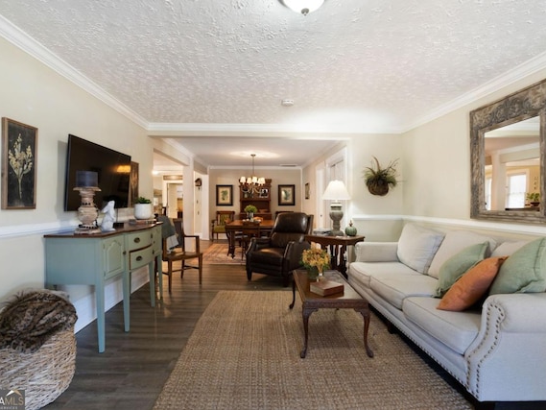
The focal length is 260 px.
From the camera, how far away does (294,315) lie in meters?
2.75

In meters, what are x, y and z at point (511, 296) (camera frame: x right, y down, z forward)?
(1.33, 0.51, 1.44)

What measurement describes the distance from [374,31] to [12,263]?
306 centimetres

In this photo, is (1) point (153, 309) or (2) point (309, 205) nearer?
(1) point (153, 309)

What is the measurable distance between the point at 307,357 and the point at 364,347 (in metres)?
0.51

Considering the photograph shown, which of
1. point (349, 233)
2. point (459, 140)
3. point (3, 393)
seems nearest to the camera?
point (3, 393)

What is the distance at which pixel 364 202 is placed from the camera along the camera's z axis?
4214 mm

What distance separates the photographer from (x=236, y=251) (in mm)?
6335

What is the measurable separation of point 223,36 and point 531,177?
9.24 feet

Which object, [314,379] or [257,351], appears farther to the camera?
[257,351]

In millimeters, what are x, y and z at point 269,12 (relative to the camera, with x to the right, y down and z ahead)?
(-25, -1220, 1627)

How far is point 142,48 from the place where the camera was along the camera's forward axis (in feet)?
6.54

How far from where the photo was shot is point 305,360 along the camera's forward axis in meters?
1.97

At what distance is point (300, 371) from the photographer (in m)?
1.84

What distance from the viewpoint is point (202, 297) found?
10.8 ft

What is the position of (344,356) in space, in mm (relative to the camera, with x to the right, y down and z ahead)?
(554, 1186, 2017)

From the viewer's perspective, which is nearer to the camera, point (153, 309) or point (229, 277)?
point (153, 309)

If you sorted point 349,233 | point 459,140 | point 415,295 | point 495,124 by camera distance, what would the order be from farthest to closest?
point 349,233, point 459,140, point 495,124, point 415,295

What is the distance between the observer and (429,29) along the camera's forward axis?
5.91 feet

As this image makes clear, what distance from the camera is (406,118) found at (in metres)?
3.75

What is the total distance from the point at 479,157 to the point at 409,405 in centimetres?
252

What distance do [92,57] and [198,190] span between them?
6.17 m

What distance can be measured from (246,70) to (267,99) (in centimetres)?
68
